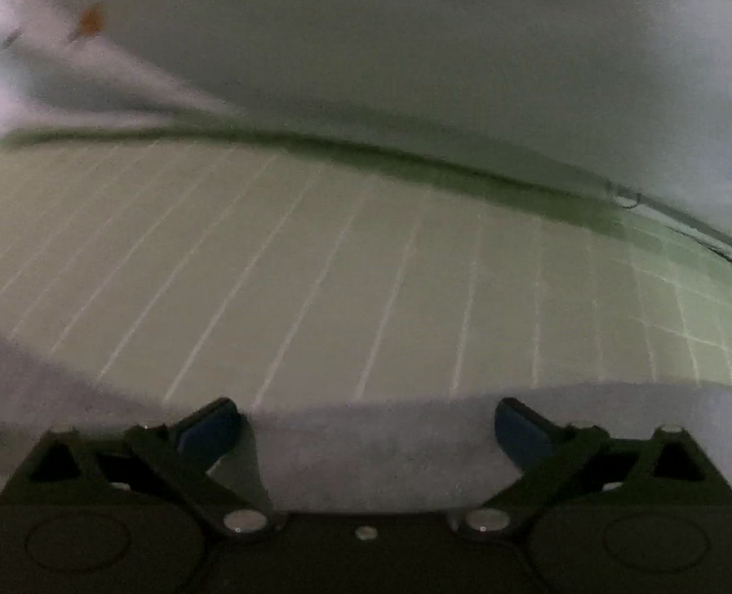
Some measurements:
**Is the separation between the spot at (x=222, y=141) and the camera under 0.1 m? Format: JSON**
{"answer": false}

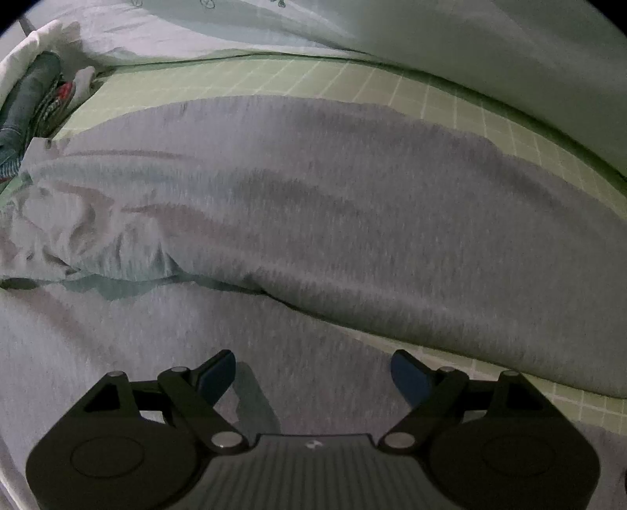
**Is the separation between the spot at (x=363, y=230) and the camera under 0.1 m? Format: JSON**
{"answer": false}

